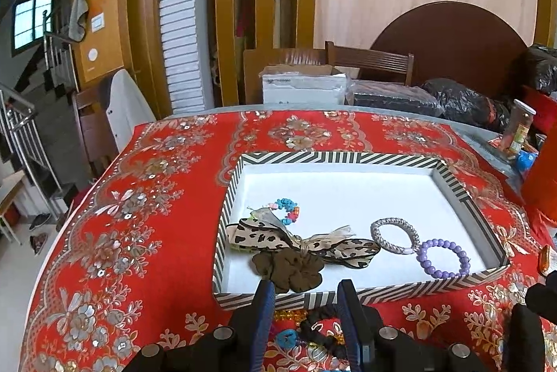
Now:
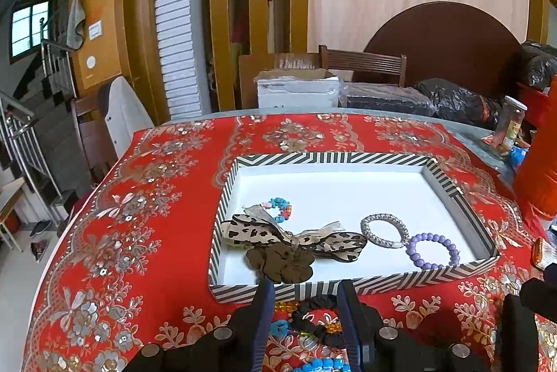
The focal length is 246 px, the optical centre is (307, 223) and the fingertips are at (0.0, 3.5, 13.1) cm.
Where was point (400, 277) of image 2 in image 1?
[413, 287]
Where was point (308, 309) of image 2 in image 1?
[317, 319]
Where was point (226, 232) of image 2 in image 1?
[232, 237]
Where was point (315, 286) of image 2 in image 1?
[326, 295]
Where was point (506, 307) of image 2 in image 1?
[514, 316]
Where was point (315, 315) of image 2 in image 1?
[324, 325]
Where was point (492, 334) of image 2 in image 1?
[500, 343]
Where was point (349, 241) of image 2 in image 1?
[361, 248]
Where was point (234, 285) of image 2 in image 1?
[240, 294]
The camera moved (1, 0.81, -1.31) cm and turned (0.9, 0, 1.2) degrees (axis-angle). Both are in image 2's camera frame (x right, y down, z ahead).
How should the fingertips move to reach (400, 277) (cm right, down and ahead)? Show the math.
In image 1: (413, 287)
Lens distortion: too large to triangulate
Depth ≈ 21.9 cm
Right of the camera ≈ 8.9 cm
Down from the camera ≈ 5.1 cm
Offset = (right, down, depth) − fingertips = (8.9, 5.1, 21.9) − (0.0, 3.5, 13.1) = (8.9, 1.6, 8.8) cm
If I closed now, would that point be between the fingertips? no
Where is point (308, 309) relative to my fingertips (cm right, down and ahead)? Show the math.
In image 1: (317, 319)
Lens distortion: too large to triangulate
Depth ≈ 21.6 cm
Right of the camera ≈ 0.1 cm
Down from the camera ≈ 7.9 cm
Offset = (right, down, depth) − fingertips = (0.1, 7.9, 21.6) − (0.0, 3.5, 13.1) = (0.1, 4.4, 8.5) cm
If I closed now, would that point be between the fingertips? no
